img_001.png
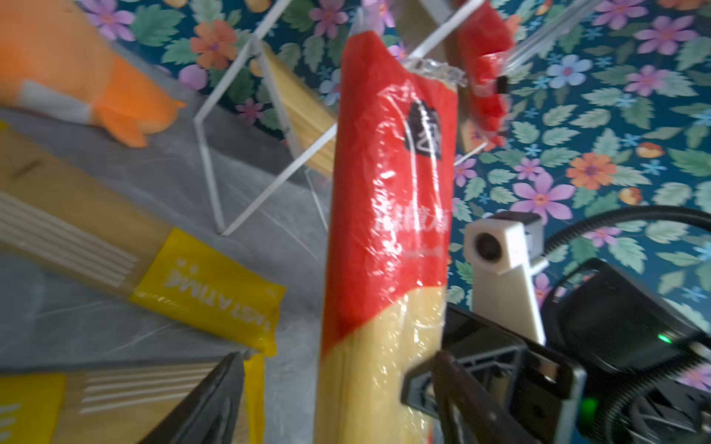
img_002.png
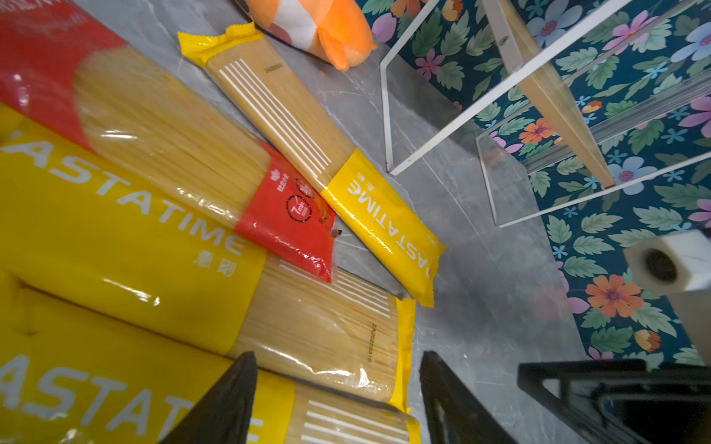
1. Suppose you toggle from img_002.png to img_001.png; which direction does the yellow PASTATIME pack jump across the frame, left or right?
left
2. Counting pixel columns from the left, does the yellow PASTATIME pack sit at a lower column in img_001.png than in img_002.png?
yes
